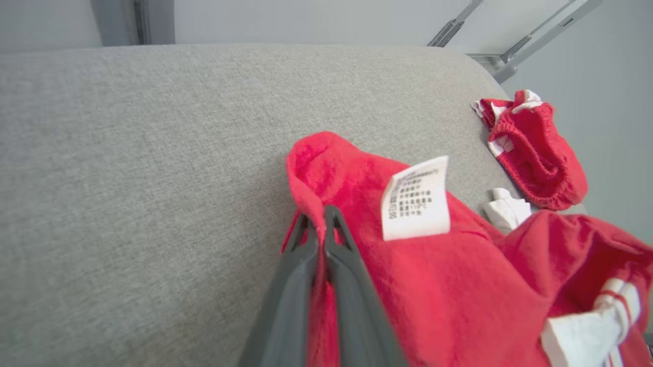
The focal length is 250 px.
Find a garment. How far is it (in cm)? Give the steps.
Location: (531, 151)
Edges: (502, 165), (560, 136)
Span in the image = sqrt((560 - 502)^2 + (165 - 136)^2) = 65 px
Real span: about 7.0 cm
Depth = focal length * real span / span in the image = 250 * 7.0 / 65 = 26.9 cm
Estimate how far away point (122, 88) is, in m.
0.122
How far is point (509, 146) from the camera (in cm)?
26.4
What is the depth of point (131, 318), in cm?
8.3
